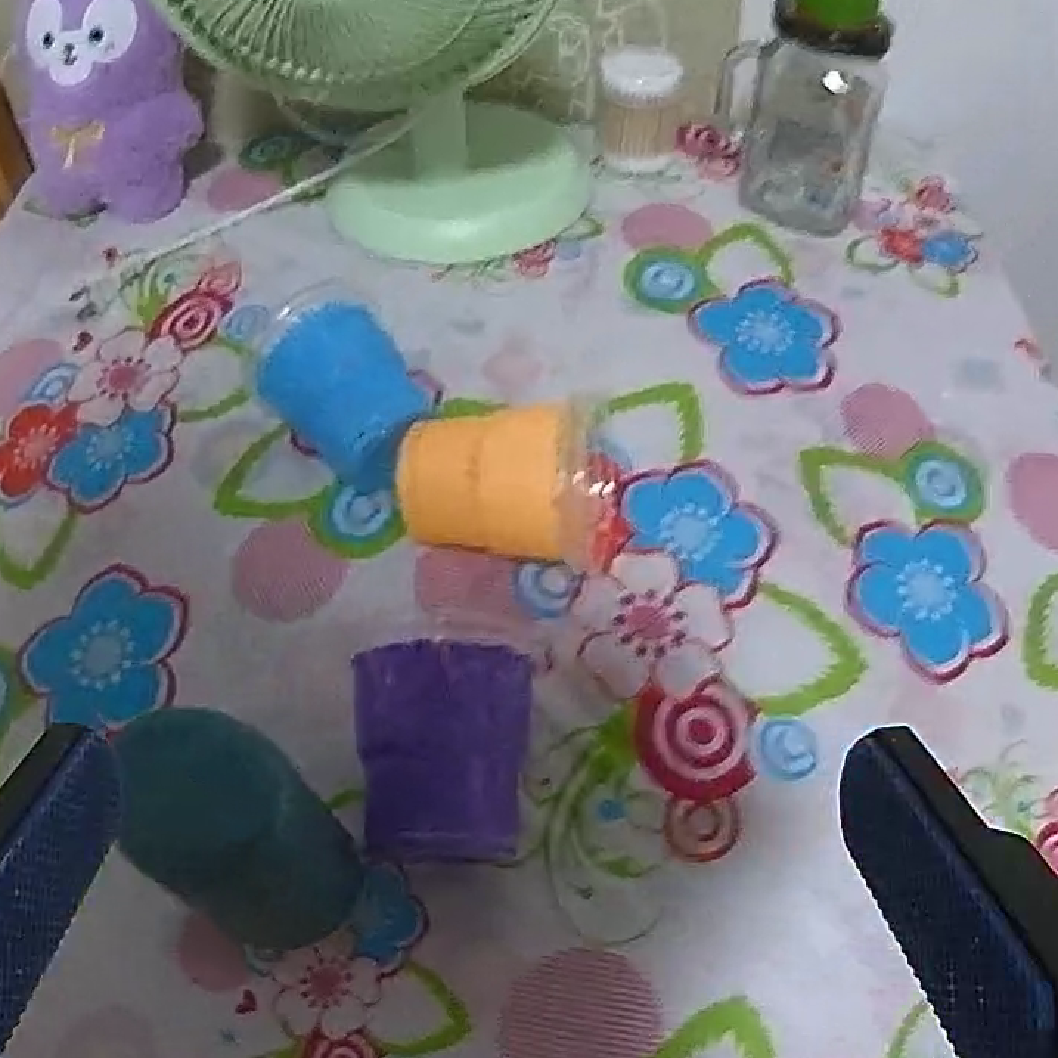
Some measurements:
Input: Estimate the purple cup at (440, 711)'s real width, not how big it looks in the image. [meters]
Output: 0.057 meters.
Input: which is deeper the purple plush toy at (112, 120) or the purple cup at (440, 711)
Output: The purple plush toy.
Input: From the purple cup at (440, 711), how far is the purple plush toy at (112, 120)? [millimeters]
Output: 462 millimeters.
